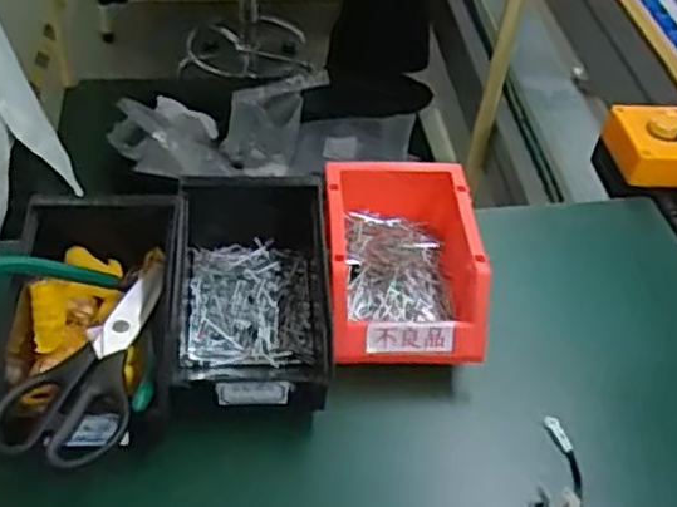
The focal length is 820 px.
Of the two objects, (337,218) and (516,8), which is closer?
(337,218)

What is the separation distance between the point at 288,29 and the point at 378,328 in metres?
1.93

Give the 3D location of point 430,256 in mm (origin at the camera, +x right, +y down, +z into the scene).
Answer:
(70, 2, 628)

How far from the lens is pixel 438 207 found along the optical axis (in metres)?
0.67

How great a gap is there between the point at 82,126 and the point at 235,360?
1.50 metres

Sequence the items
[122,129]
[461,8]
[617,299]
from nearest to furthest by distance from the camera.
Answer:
[617,299] → [122,129] → [461,8]

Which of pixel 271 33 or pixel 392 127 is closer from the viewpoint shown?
pixel 392 127

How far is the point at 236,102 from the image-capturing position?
160.9cm

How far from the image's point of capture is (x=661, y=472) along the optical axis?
0.62 m

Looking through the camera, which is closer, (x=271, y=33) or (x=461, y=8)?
(x=461, y=8)

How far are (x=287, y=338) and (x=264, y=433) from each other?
79 millimetres

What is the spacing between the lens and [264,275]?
2.061ft

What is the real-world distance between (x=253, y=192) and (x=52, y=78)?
186.5cm

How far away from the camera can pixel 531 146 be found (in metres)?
1.47

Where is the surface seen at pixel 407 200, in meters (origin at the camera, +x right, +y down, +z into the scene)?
(0.056, -0.043, 0.665)

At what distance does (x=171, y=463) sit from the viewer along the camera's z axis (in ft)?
1.70

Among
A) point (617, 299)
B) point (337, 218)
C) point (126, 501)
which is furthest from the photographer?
point (617, 299)

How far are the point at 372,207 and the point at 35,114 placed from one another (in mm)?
517

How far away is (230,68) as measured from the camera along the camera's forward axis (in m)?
2.31

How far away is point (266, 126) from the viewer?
5.452ft

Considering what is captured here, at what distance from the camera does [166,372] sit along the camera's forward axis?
1.647 ft

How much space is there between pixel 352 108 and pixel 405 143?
423 mm

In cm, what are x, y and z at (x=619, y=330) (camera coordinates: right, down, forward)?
(22.3, 6.1, 66.3)
